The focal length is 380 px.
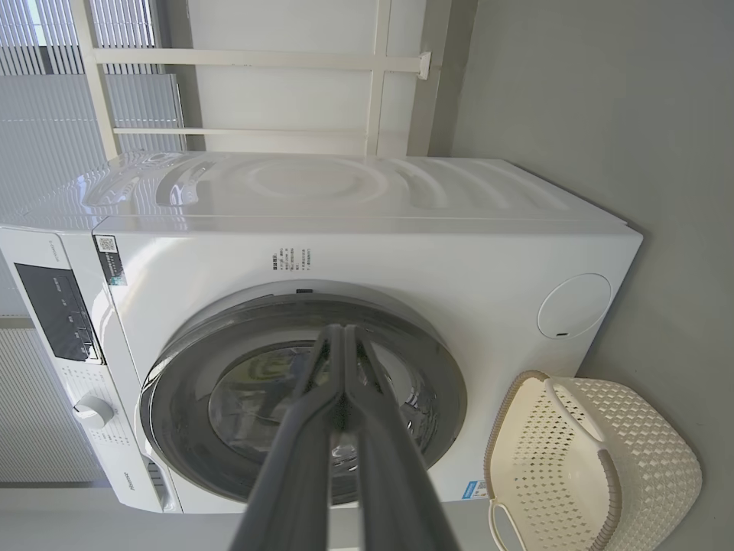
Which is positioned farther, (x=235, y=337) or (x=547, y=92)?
(x=547, y=92)

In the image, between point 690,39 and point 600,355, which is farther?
point 600,355

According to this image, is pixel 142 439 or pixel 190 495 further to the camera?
pixel 190 495

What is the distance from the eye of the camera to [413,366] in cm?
49.7

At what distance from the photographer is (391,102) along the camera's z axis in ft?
3.801

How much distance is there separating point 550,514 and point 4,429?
221.6 centimetres

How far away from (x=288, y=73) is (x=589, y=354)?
1013 mm

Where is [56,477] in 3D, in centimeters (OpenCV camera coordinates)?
(-160.5, 104.9, 174.3)

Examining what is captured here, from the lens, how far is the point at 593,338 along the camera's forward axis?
0.603 meters

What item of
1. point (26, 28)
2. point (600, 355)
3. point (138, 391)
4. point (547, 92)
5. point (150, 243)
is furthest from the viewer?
point (26, 28)

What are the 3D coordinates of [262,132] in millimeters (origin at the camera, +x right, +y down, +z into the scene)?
(-316, -435, 1108)

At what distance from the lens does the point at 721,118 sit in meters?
0.410

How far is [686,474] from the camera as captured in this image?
409 mm

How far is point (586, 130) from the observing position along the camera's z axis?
0.612 metres

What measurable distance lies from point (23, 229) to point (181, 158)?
286 millimetres

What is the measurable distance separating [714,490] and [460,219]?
1.348ft

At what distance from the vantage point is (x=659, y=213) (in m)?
0.492

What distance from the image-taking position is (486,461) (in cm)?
66.3

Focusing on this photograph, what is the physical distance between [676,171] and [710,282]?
137 millimetres

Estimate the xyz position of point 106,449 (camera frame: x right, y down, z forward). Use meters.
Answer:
(-0.422, 0.284, 0.563)

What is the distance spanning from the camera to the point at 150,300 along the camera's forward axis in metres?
0.430

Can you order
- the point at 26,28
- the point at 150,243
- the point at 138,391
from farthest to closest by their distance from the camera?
the point at 26,28
the point at 138,391
the point at 150,243

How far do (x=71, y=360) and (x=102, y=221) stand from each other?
0.715ft
